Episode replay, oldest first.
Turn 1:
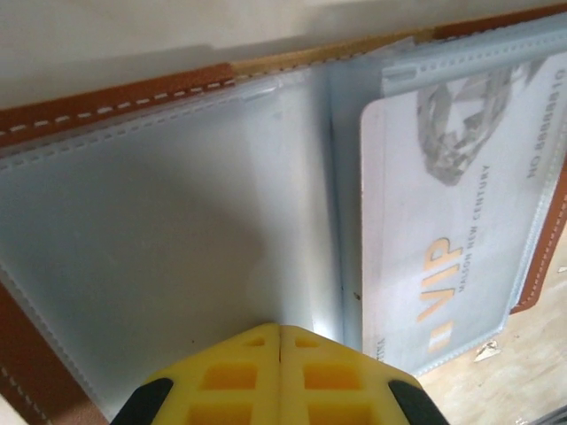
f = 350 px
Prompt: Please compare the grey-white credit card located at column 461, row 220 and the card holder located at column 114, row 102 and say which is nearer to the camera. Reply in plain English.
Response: Depth-wise, of the grey-white credit card located at column 461, row 220 and the card holder located at column 114, row 102, the nearer is the card holder.

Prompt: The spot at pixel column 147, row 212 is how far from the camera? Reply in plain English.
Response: From where the picture was taken, the spot at pixel column 147, row 212 is about 0.068 m away.

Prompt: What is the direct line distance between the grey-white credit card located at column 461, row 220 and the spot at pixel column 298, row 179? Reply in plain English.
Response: The real-world distance between the grey-white credit card located at column 461, row 220 and the spot at pixel column 298, row 179 is approximately 0.041 m.

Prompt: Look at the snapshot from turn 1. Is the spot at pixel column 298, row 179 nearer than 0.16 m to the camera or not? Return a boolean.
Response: true

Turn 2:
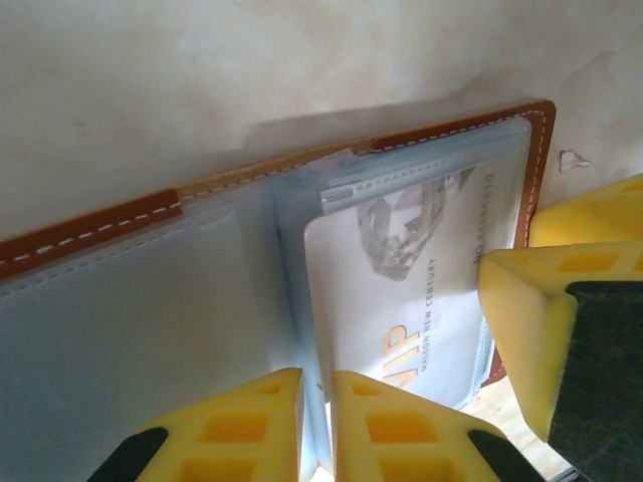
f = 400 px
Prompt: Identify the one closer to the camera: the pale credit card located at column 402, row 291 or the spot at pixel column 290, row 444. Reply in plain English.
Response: Checking the pale credit card located at column 402, row 291 against the spot at pixel column 290, row 444, the one with less depth is the spot at pixel column 290, row 444.

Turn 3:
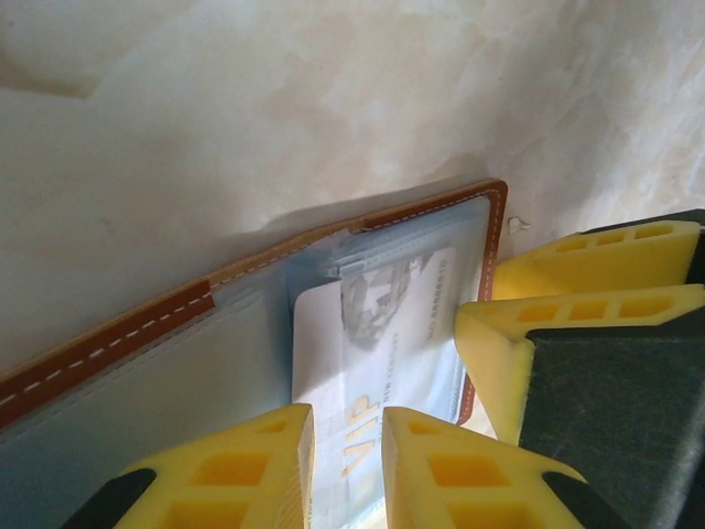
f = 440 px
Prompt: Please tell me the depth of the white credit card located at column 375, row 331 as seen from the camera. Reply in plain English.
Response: Looking through the camera, the white credit card located at column 375, row 331 is about 0.110 m away.

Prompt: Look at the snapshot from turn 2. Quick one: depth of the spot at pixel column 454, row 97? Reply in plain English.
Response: The spot at pixel column 454, row 97 has a depth from the camera of 0.094 m.

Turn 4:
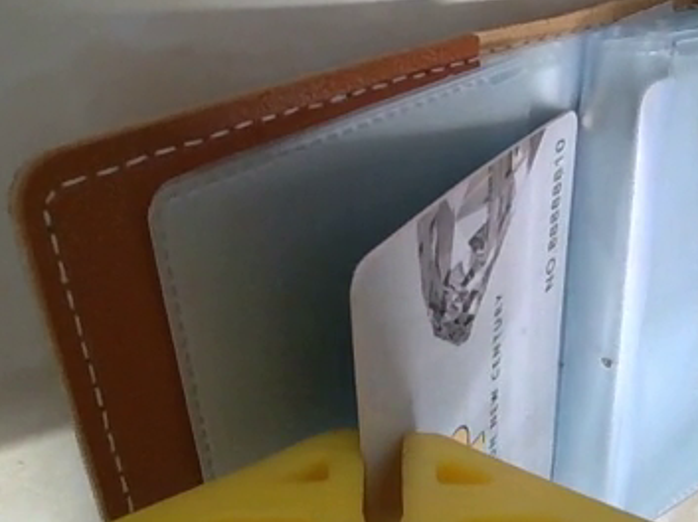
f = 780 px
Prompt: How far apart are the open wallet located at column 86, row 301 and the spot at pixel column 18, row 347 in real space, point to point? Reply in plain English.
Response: Between the open wallet located at column 86, row 301 and the spot at pixel column 18, row 347, the distance is 0.010 m.

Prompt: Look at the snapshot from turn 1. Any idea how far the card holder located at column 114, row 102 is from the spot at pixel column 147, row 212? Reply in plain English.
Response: The vector from the card holder located at column 114, row 102 to the spot at pixel column 147, row 212 has a length of 0.021 m.

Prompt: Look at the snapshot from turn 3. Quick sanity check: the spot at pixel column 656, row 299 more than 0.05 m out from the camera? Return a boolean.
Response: true

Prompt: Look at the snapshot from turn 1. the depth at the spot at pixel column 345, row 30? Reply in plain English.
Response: The spot at pixel column 345, row 30 is at a depth of 0.068 m.

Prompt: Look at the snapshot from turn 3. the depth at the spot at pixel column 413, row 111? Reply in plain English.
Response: The depth of the spot at pixel column 413, row 111 is 0.106 m.

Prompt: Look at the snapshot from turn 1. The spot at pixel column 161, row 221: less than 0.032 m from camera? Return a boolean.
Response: false

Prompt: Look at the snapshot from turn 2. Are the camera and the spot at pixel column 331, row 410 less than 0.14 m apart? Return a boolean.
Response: true

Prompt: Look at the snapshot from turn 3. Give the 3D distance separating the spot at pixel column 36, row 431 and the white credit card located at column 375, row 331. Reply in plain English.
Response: A string stretched from the spot at pixel column 36, row 431 to the white credit card located at column 375, row 331 would measure 0.072 m.

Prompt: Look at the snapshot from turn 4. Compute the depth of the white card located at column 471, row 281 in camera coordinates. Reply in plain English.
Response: Looking through the camera, the white card located at column 471, row 281 is about 0.102 m away.

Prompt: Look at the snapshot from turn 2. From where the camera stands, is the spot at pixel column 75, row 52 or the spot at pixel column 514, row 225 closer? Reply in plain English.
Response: The nearer to the camera, of the spot at pixel column 75, row 52 and the spot at pixel column 514, row 225, is the spot at pixel column 75, row 52.

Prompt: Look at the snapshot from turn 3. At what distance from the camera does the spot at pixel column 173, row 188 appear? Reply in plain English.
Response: The camera's distance to the spot at pixel column 173, row 188 comes out to 0.079 m.

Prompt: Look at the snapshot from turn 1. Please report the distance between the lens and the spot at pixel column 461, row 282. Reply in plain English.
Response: The distance between the lens and the spot at pixel column 461, row 282 is 0.095 m.

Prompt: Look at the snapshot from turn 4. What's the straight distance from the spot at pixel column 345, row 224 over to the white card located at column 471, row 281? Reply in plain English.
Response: The 3D distance between the spot at pixel column 345, row 224 and the white card located at column 471, row 281 comes to 0.018 m.

